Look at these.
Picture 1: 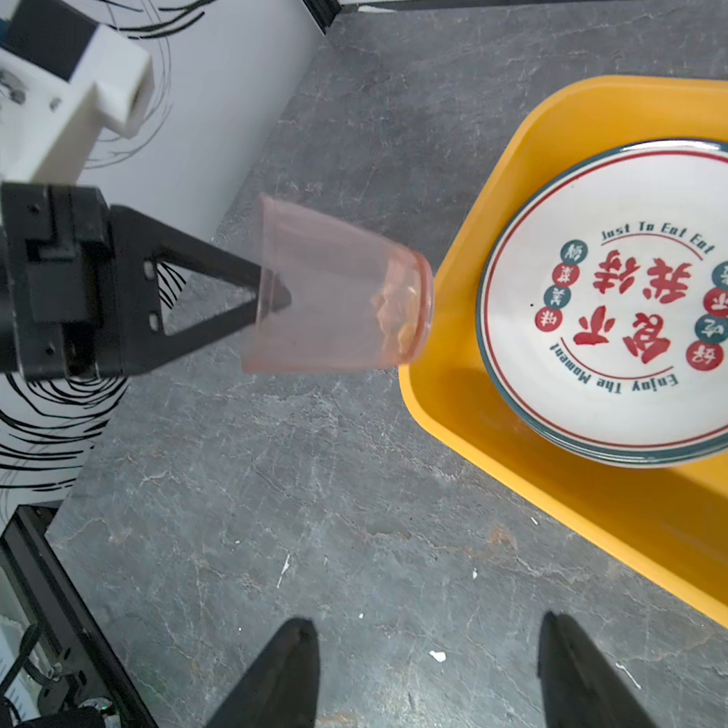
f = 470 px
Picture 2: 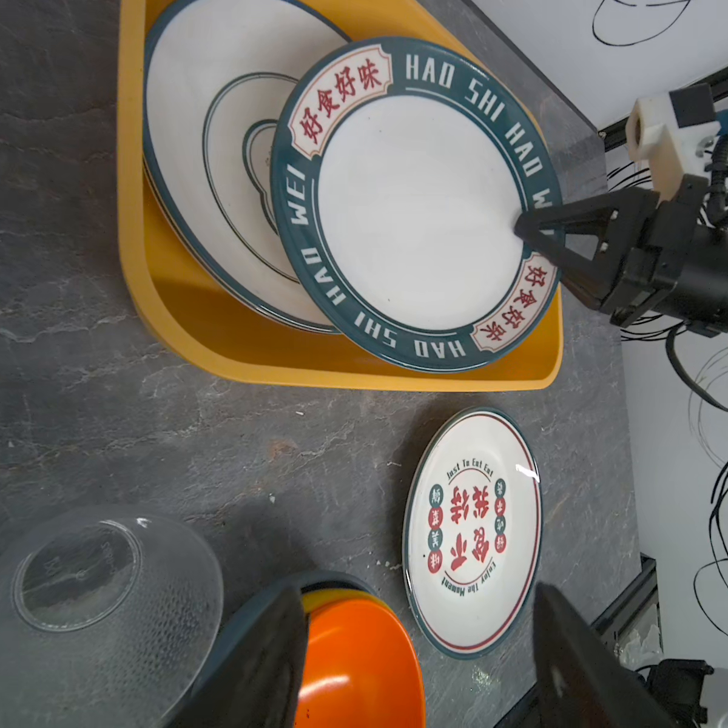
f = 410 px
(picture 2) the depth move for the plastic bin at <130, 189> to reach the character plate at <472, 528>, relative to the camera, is farther
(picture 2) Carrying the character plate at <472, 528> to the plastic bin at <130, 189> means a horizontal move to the left in the frame.
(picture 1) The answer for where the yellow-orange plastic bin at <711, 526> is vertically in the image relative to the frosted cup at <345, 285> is down.
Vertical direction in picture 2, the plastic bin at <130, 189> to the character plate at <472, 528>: down.
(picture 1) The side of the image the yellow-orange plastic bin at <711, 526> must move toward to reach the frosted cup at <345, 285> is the left.
